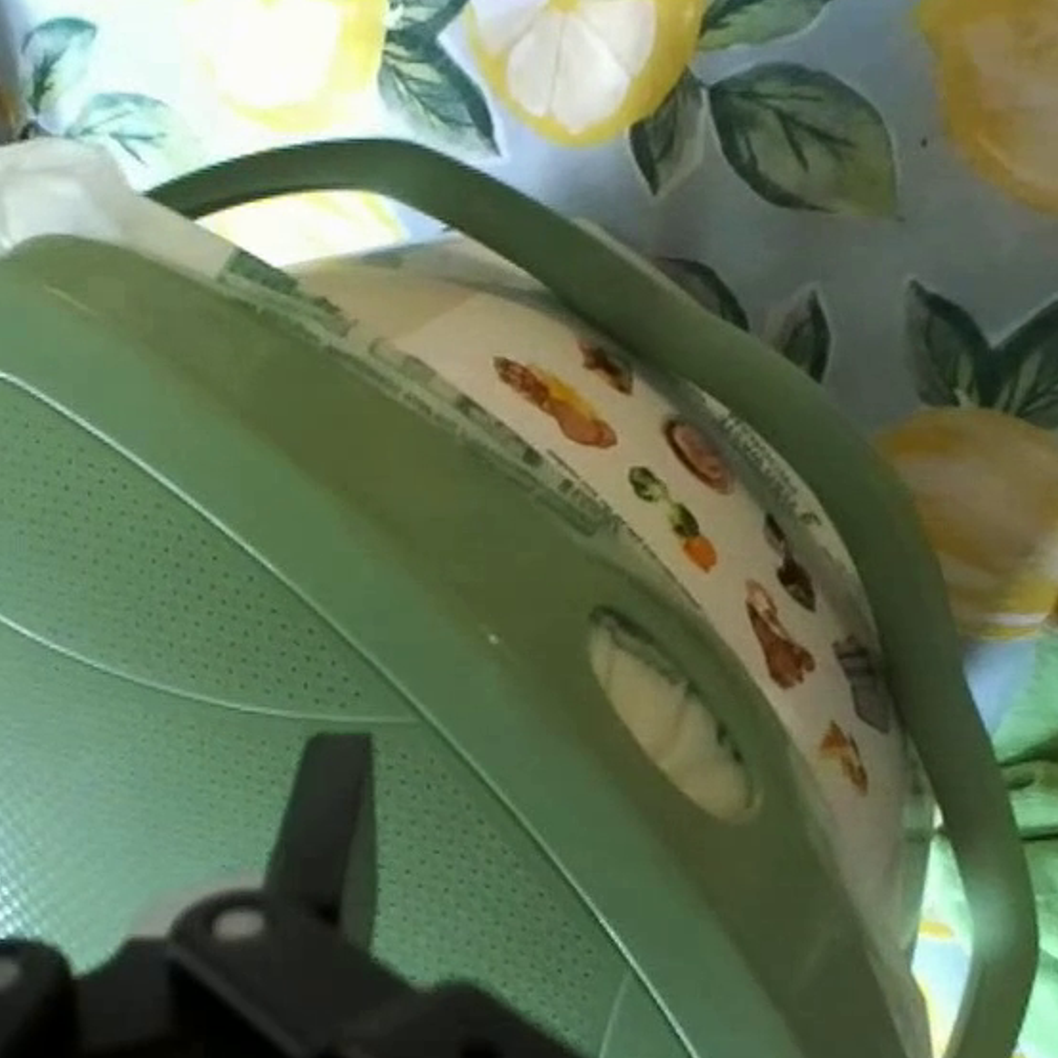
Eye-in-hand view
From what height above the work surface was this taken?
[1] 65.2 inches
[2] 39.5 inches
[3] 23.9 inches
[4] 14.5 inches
[4]
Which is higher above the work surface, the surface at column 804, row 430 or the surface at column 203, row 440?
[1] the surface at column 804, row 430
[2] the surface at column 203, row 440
[2]
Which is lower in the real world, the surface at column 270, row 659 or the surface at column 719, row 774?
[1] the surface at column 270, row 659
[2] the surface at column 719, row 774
[2]
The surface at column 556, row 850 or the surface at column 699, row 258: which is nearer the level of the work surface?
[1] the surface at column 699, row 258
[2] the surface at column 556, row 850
[1]
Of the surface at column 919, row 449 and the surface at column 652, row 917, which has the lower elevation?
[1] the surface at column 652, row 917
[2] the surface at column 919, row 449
[2]
